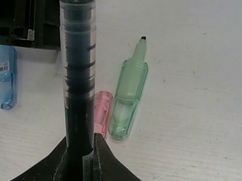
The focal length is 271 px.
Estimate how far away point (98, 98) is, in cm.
28.3
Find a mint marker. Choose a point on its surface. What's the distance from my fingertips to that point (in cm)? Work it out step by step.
Where the fingertips would meet: pixel (84, 139), depth: about 14.9 cm
Mint marker: pixel (128, 95), depth: about 27.0 cm
Forward = object depth - fingertip depth = 27.0 - 14.9 = 12.1 cm
Right of the fingertips: about 3.8 cm
Down from the fingertips: about -3.1 cm
Straight-line distance = sqrt(forward^2 + right^2 + down^2) = sqrt(12.1^2 + 3.8^2 + (-3.1)^2) = 13.1 cm
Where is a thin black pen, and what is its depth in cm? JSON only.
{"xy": [79, 71], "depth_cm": 8.0}
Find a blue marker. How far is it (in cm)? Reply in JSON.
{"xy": [5, 78], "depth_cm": 31.7}
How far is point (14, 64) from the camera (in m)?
0.33
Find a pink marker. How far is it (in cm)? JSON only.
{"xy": [102, 113], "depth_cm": 27.3}
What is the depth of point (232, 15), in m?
0.29
